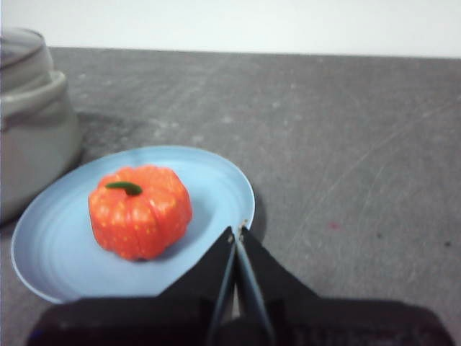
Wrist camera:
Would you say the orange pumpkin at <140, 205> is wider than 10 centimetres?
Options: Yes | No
No
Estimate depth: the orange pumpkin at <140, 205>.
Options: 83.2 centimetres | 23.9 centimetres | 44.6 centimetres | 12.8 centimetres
23.9 centimetres
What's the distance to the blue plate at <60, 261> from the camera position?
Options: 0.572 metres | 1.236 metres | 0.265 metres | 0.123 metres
0.265 metres
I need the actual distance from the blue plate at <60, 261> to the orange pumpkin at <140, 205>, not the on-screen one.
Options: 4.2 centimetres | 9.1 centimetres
9.1 centimetres
